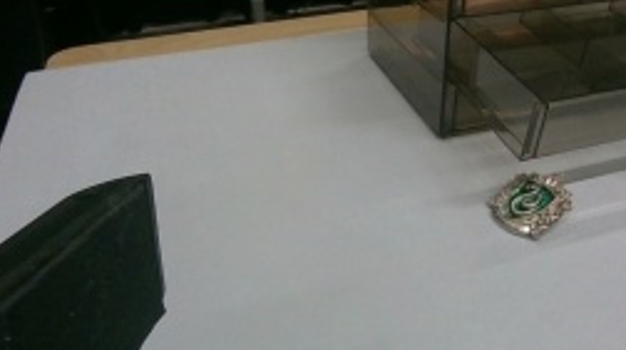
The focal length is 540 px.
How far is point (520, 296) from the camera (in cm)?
22.2
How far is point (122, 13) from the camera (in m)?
1.784
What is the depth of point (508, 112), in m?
0.253
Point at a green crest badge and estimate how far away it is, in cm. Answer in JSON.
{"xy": [532, 202], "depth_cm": 25.8}
